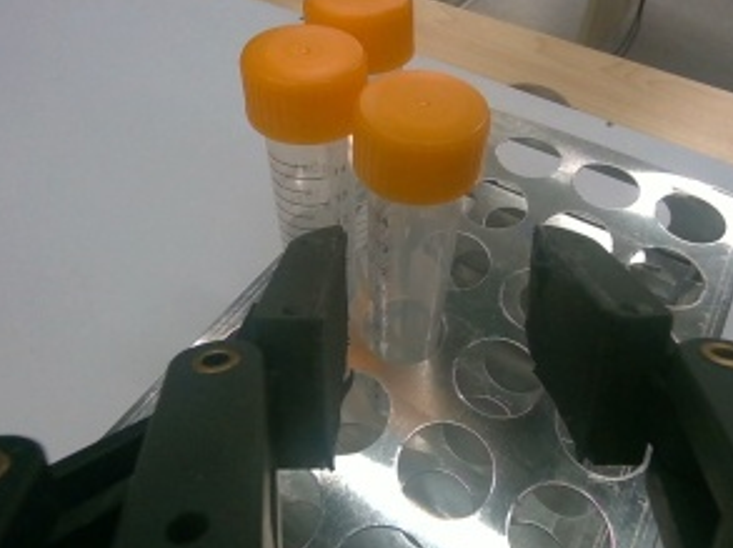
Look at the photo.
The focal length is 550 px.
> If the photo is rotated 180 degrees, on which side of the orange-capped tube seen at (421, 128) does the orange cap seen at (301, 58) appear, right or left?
right
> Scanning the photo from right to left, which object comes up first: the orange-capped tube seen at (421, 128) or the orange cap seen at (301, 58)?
the orange-capped tube
